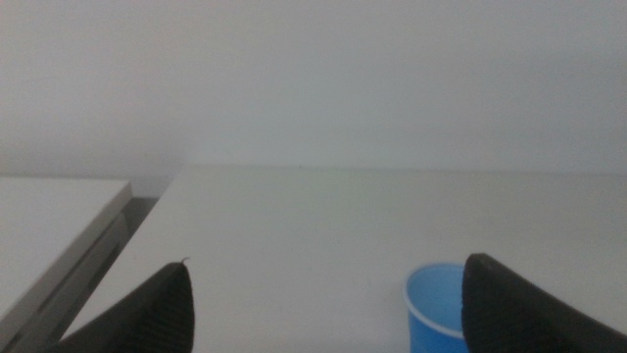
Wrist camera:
How far into the scene is the spot at 69,238, counting from the camera? (Unit: centimeters)
Around 48.1cm.
How far is the spot at 305,22 beyond the cup located at 435,308 as seen from the camera? (Unit: centimeters)
Around 25.0cm.
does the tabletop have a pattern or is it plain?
plain, no pattern
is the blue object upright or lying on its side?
it's standing upright.
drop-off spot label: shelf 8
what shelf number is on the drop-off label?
the label says shelf 8.
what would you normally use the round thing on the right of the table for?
holding a drink
